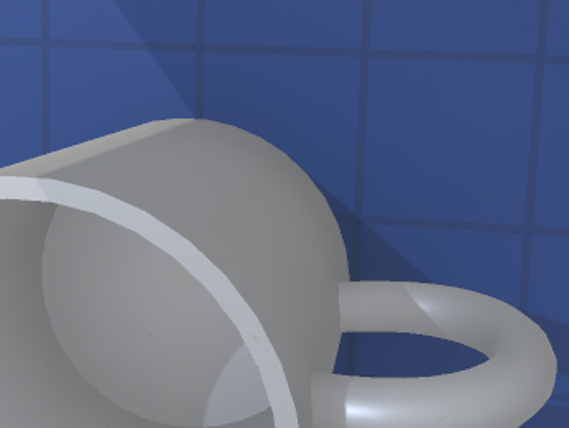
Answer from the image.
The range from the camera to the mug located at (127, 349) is 202 mm.
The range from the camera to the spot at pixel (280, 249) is 137 mm.
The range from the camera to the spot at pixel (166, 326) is 199 mm.
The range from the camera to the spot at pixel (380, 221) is 192 mm.
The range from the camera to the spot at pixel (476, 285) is 191 mm.
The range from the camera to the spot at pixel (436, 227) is 190 mm.
